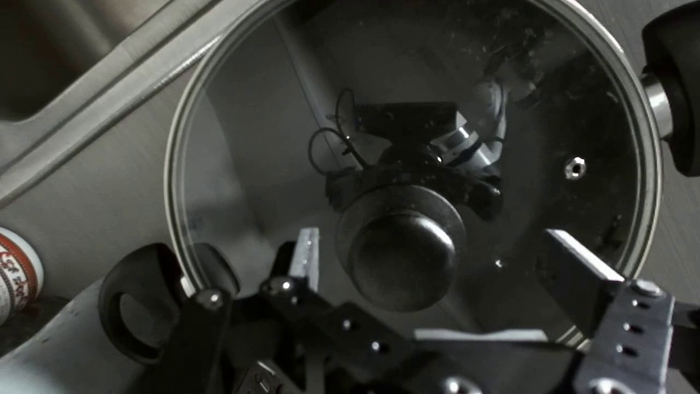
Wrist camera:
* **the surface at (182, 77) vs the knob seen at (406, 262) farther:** The surface at (182, 77).
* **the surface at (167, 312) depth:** 27.7 centimeters.
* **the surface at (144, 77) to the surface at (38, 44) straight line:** 8.8 centimeters.
